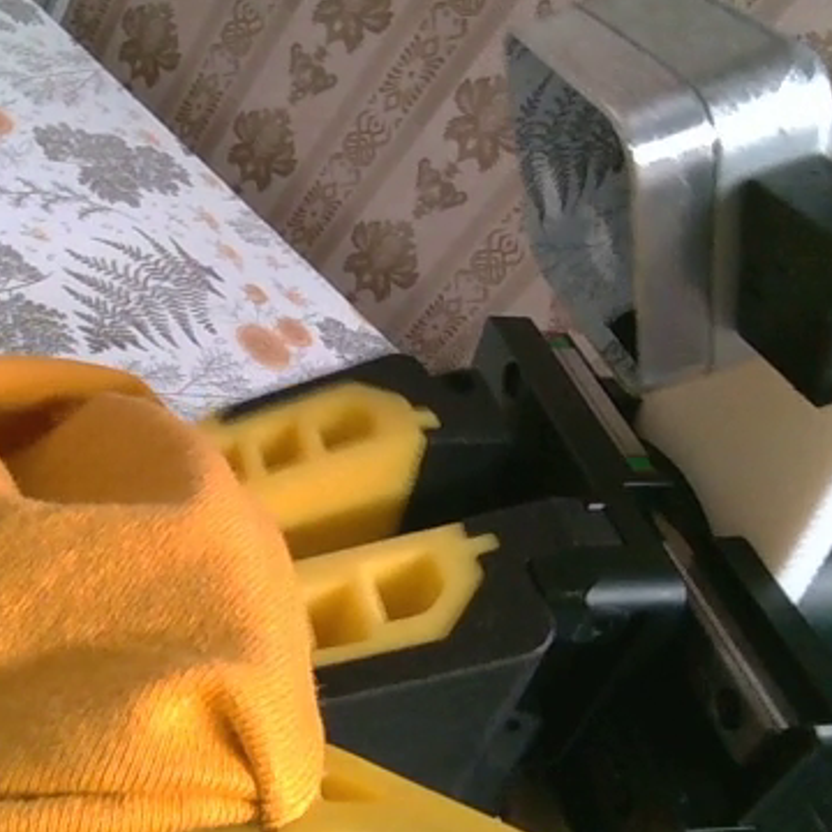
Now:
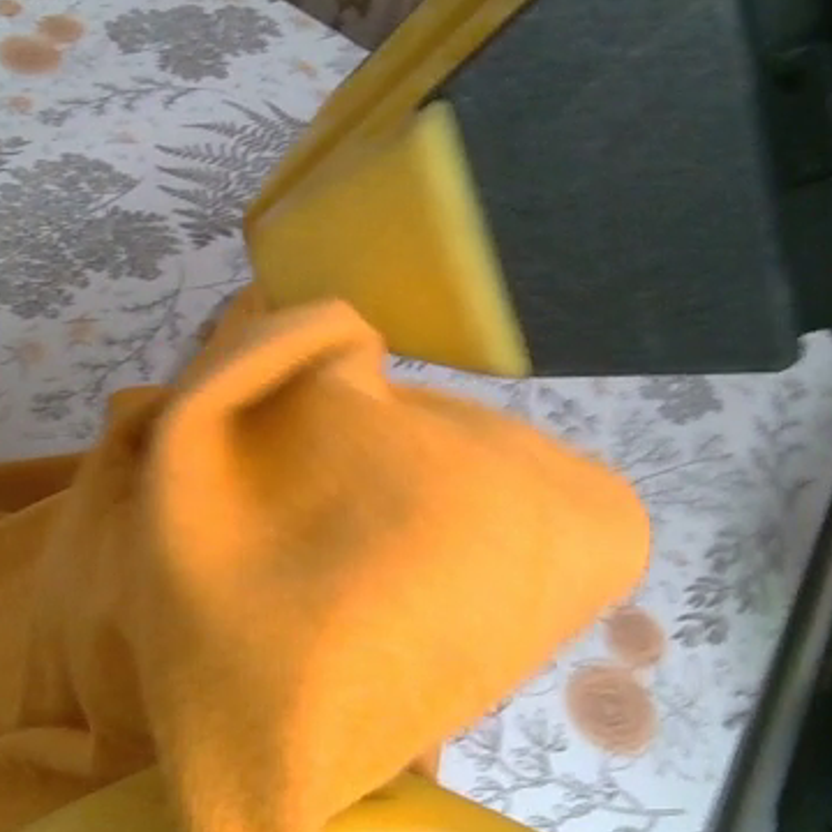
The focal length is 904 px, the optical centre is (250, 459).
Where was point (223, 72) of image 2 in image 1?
[136, 202]
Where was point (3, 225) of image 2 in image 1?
out of view
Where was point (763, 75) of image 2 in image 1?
moved
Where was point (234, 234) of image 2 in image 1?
[127, 351]
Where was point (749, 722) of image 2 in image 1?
out of view
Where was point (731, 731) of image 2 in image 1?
out of view
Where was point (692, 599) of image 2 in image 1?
hidden
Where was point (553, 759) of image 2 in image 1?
out of view
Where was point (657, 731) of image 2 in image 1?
out of view
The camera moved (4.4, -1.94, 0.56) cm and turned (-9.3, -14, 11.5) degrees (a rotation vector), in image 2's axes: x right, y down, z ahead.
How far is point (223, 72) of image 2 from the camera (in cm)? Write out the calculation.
In image 1: (136, 202)
Lens distortion: small
Without the rotation = (136, 202) rotated by (9.3, 14, -11.5) degrees = (290, 45)
Disparity in x = 290 − 223 = 67 px
Pixels from centre = 290 − 250 = 40 px
Depth = (focal length × move right − pixels from centre × move ahead) / disparity = (904 × 4.4 − 40 × 0.56) / 67 = (3977.6 − 22.4) / 67 = 3955.2 / 67 = 59.0 cm
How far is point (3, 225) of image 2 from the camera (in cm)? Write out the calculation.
In image 1: out of view, so can't triangulate
Estimated depth ≈ 46.7 cm
